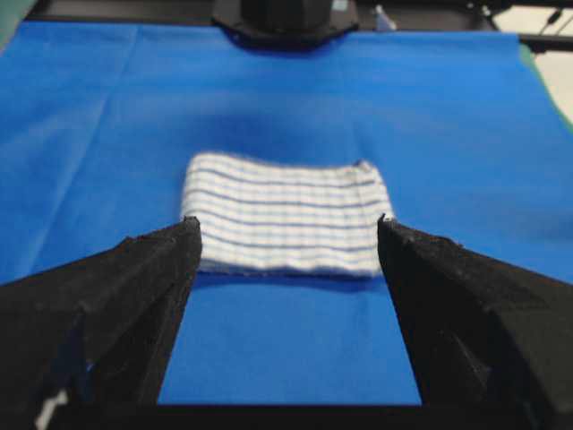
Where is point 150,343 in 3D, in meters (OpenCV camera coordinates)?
(-0.028, 0.029, 0.126)

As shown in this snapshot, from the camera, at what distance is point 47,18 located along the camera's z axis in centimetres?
81.1

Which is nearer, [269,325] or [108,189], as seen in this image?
[269,325]

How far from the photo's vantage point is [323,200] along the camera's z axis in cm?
50.7

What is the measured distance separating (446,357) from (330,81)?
0.604m

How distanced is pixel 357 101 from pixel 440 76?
0.129 metres

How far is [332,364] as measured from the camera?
0.386 m

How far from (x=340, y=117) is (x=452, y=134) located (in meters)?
0.121

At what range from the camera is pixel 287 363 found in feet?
1.265

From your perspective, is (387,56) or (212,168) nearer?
(212,168)

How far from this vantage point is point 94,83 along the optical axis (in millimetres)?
671

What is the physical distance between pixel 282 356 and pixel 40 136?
357mm

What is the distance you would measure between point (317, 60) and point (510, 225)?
35.0cm

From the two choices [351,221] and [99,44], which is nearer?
[351,221]

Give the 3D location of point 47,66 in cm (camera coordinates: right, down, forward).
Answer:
(-28.2, -17.9, 70.1)

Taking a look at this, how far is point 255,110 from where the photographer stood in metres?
0.635

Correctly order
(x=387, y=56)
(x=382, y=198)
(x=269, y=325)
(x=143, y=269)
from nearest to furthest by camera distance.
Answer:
(x=143, y=269) < (x=269, y=325) < (x=382, y=198) < (x=387, y=56)

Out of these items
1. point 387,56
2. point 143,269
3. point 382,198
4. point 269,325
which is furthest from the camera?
point 387,56

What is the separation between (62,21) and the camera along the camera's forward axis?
0.803 metres

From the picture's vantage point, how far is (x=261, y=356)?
390 mm

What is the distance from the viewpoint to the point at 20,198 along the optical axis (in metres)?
0.505

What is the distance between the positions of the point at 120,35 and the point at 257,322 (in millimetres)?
522

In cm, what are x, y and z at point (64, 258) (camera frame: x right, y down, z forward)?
(-16.9, 3.7, 45.1)
